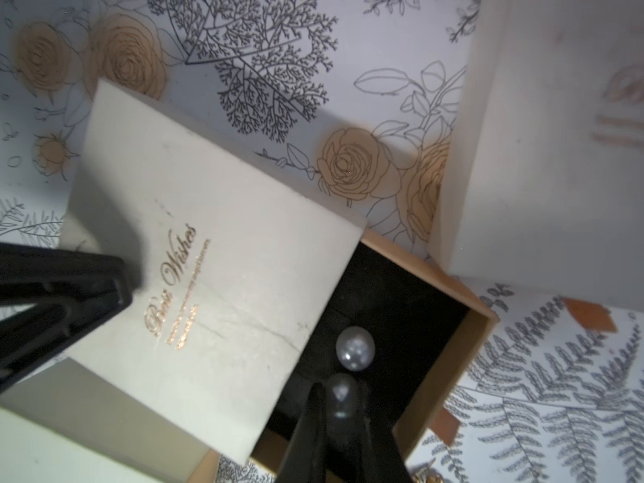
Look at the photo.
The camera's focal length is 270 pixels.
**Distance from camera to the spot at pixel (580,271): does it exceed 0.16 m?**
nope

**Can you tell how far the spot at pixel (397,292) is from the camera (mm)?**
94 mm

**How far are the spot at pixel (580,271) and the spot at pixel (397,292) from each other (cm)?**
5.0 cm

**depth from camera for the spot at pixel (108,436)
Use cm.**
11.7 cm

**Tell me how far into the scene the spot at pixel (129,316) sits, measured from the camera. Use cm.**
10.0 cm

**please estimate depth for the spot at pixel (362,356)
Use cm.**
9.4 cm

